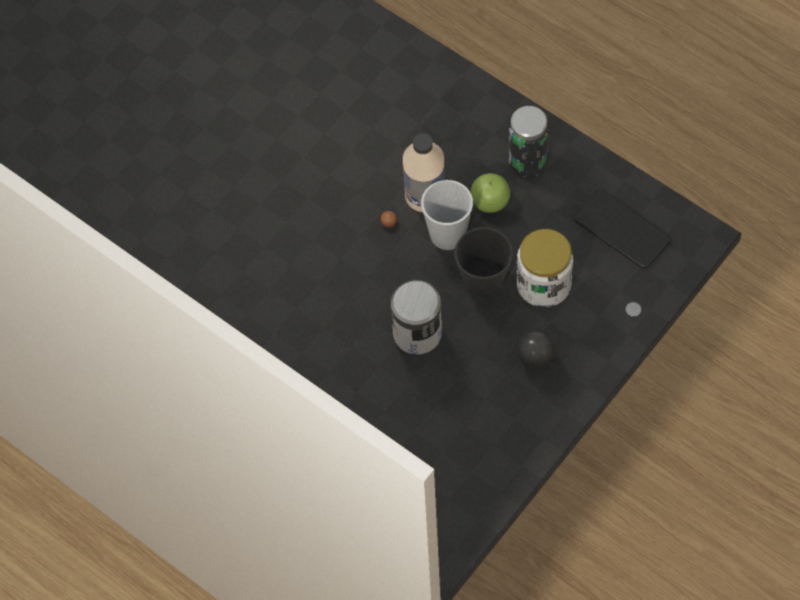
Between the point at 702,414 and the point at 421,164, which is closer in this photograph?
the point at 421,164

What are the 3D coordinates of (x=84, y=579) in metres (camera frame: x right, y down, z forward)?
(-0.570, 0.505, 4.089)

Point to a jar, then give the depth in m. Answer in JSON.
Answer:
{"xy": [528, 141], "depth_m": 3.486}

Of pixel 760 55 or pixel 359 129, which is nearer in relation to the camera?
pixel 359 129

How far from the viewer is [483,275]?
11.493ft

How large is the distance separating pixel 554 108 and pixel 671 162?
0.26 m

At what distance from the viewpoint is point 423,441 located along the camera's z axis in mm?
3383

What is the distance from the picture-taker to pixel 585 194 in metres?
3.57

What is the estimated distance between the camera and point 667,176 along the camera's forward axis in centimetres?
443.2

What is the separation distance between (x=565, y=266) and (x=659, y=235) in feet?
0.69

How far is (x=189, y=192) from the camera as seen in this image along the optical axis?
3593 mm

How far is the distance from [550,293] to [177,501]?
2.394 ft

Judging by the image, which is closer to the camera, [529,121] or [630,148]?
[529,121]

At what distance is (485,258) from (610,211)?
21.3 centimetres

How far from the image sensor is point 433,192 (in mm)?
3481

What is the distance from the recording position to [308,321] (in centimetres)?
348.1

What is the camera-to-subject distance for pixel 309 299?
349.9cm

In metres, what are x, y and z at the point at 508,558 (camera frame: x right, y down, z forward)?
(0.196, 0.466, 4.081)
